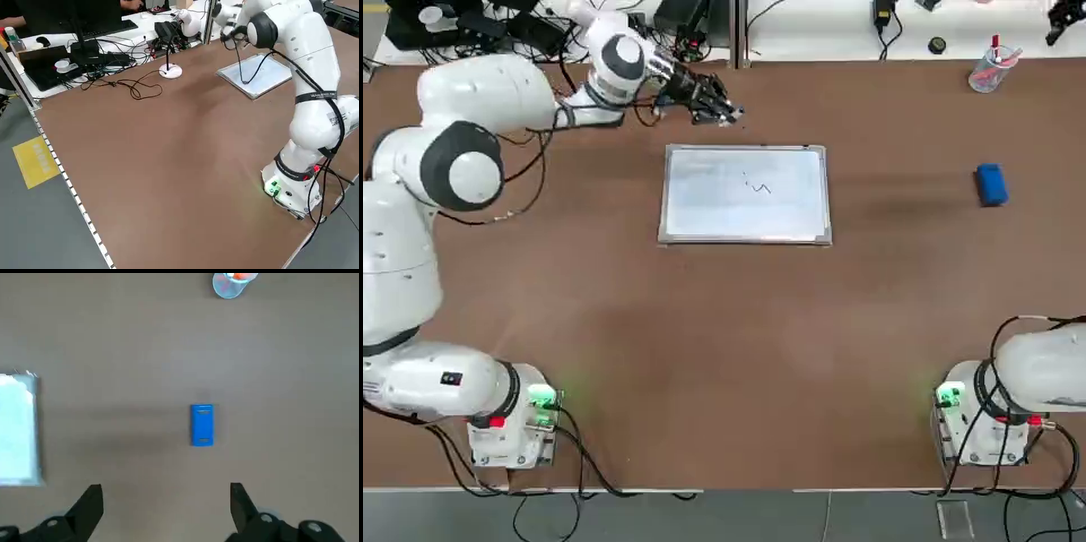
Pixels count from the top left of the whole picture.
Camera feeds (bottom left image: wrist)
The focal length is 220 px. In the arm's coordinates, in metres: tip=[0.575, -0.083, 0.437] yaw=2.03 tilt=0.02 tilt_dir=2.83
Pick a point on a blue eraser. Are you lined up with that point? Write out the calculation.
Blue eraser: at (202, 425)
Where the gripper would land: (175, 413)
Offset right in the image ≈ 0.071 m
Offset up in the image ≈ -0.028 m
Image right, in the arm's axes = (cos(yaw), sin(yaw)) = (cos(2.03), sin(2.03)) = (-0.443, 0.896)
Image up, in the arm's axes = (-sin(yaw), cos(yaw)) = (-0.896, -0.443)
Move = offset right * image right + offset up * image up = 0.071 * (-0.443, 0.896) + (-0.028) * (-0.896, -0.443) = (-0.006, 0.076) m
New position = tip + move = (0.575, -0.083) + (-0.006, 0.076) = (0.569, -0.007) m
Distance to move = sqrt((-0.006)^2 + 0.076^2) = 0.076 m
Lined up (within 0.02 m)? 0.076 >= 0.02, so no
